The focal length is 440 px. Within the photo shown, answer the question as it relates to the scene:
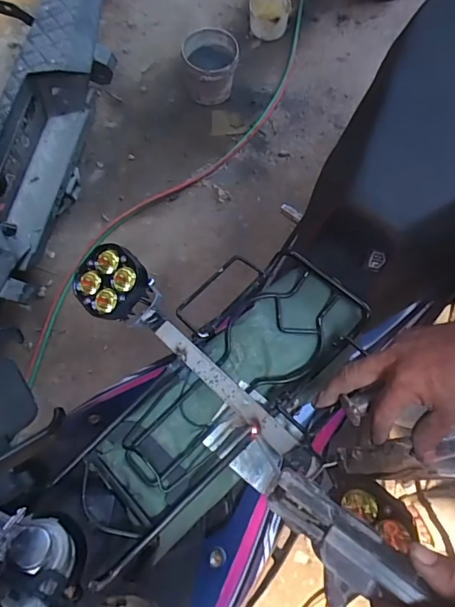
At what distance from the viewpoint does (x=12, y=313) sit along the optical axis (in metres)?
1.325

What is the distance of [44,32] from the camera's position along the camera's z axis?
1292 mm

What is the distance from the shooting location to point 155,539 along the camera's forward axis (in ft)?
1.331

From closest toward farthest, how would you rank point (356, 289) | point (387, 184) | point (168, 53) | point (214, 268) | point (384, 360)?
point (384, 360) → point (356, 289) → point (387, 184) → point (214, 268) → point (168, 53)

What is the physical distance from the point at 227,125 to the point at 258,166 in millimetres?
219

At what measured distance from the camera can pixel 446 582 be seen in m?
0.270

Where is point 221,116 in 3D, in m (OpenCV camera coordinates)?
(-0.023, -0.692, 1.604)

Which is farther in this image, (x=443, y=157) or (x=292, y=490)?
(x=443, y=157)

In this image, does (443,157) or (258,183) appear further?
(258,183)

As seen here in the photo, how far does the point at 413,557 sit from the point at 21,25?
81.41 inches

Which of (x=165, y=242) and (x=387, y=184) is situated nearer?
(x=387, y=184)

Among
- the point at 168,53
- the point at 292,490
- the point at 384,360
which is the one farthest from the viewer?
the point at 168,53

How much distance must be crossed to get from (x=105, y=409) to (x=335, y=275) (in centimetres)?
32.2

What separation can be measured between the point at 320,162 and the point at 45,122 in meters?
0.936

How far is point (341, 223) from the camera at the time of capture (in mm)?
523

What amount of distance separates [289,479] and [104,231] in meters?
1.360

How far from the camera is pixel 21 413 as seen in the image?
0.265 metres

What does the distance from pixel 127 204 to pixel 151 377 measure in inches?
42.03

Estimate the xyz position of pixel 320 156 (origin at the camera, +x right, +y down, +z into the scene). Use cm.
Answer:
(32.2, -51.1, 152.0)

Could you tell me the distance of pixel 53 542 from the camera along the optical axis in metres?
0.354

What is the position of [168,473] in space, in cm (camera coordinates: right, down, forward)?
(-5.5, 15.7, 42.3)

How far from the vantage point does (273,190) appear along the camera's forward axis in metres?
1.485

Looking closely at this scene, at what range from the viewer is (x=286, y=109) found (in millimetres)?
1590
